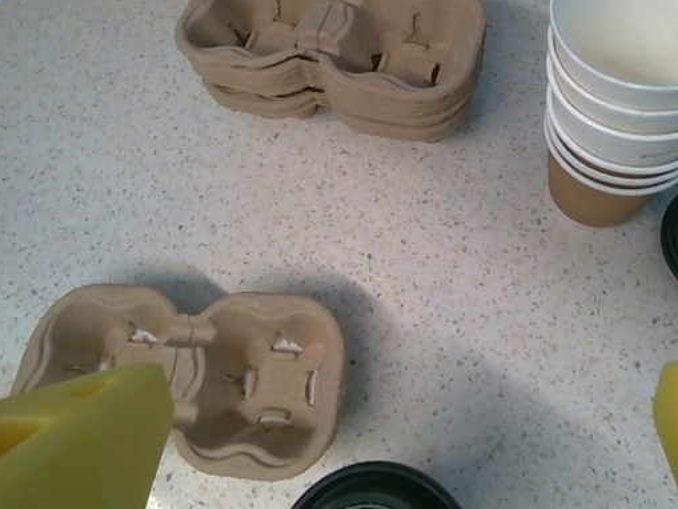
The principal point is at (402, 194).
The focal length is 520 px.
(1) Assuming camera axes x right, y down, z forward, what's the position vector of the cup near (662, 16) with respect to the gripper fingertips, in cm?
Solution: (12.5, -12.1, 15.8)
